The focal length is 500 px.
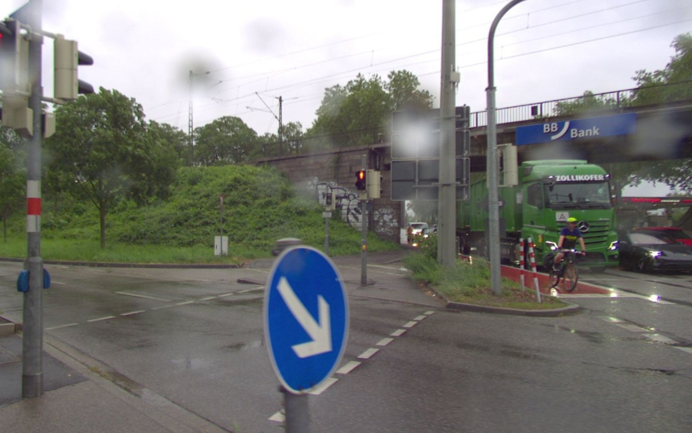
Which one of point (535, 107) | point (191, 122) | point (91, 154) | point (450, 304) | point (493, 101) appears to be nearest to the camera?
point (450, 304)

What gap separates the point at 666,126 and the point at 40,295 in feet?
83.2

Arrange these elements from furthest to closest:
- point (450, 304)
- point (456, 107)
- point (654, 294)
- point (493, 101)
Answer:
point (456, 107) > point (654, 294) > point (493, 101) > point (450, 304)

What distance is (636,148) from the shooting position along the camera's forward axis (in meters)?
26.0

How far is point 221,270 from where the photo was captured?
20.2 m

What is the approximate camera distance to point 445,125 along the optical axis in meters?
14.1

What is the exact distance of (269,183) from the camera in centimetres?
3359

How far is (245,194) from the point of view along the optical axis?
107 ft

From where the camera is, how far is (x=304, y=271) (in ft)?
65.6

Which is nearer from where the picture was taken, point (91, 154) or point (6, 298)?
point (6, 298)

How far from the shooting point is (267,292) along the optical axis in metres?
12.1

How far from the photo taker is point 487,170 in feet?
36.9

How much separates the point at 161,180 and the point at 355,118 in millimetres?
41164

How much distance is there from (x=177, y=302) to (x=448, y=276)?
21.3 ft

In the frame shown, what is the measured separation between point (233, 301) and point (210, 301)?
0.51 metres

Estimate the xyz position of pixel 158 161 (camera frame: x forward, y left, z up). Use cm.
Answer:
(2567, 998, 283)

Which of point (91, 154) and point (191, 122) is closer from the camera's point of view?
point (91, 154)

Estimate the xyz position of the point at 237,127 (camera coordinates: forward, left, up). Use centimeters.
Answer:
(7686, 1699, 1353)

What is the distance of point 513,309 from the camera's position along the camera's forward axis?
971 centimetres

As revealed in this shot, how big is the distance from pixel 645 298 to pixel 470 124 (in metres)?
5.90

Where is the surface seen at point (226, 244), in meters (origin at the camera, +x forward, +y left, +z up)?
(22.49, 5.50, -1.27)

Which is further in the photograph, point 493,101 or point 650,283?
point 650,283

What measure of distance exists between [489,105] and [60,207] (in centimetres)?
4519
